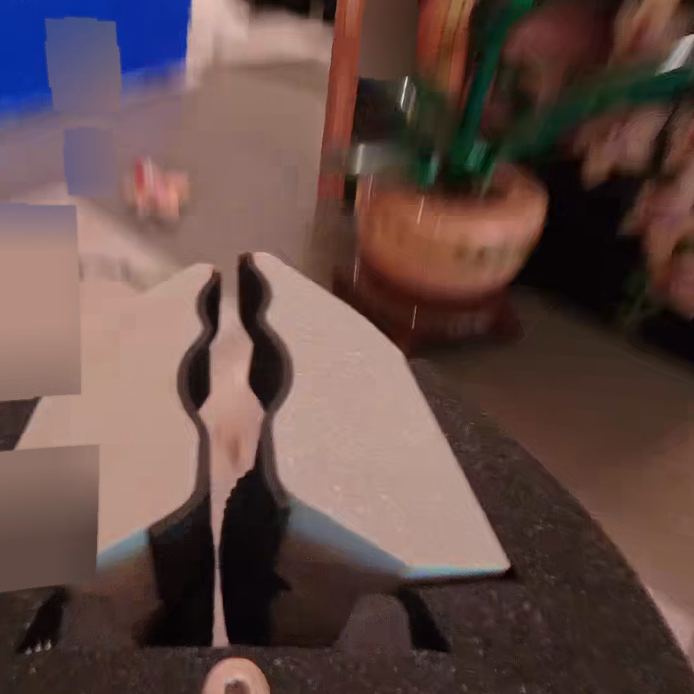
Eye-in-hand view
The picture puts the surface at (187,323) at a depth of 3.9 in.
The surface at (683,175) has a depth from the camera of 10.4 in.
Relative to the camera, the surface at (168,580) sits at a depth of 2.8 in.
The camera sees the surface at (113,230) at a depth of 13.0 in.
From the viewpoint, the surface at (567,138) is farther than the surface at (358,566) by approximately 8.4 in.
